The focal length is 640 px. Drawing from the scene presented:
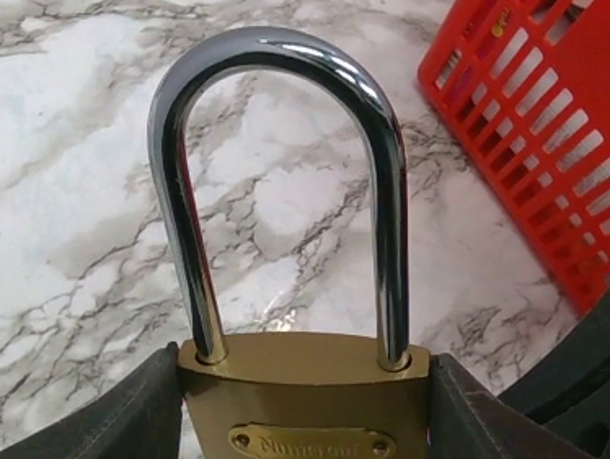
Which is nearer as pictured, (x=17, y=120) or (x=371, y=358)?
(x=371, y=358)

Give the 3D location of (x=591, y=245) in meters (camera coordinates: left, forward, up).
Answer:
(-0.182, 0.397, -0.010)

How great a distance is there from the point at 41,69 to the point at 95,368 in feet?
0.584

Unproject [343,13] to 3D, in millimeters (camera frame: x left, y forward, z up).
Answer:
(-29, 488, 158)

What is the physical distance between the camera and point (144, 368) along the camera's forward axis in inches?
5.18

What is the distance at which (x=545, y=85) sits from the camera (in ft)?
1.246

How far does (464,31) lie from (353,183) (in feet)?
0.388

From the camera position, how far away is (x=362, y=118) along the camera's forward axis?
0.109 metres

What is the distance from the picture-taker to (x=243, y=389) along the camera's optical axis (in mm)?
134

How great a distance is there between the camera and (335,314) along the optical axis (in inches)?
14.93

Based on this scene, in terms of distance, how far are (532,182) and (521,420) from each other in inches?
13.55

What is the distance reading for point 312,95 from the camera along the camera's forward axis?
444mm

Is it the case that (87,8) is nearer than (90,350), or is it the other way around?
(90,350)

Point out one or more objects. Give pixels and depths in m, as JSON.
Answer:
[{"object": "tall chrome shackle", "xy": [304, 451], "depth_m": 0.138}]

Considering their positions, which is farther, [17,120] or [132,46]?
[132,46]

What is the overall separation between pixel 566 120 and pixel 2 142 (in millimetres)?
314

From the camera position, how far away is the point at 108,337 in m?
0.329

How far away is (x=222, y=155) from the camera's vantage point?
0.399 meters
